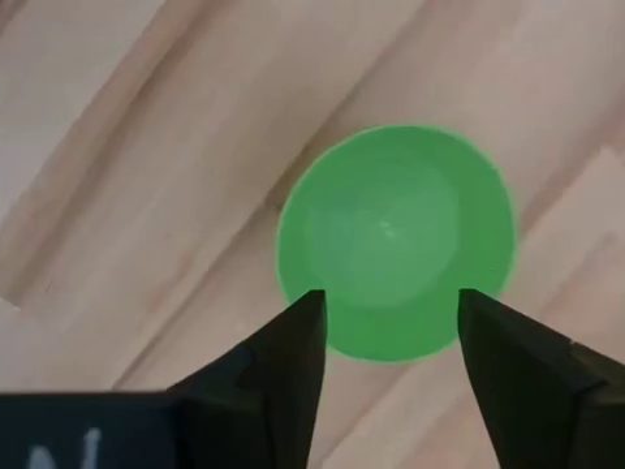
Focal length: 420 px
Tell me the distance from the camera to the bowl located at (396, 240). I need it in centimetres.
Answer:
24.1 cm
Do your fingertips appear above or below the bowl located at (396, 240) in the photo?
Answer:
below
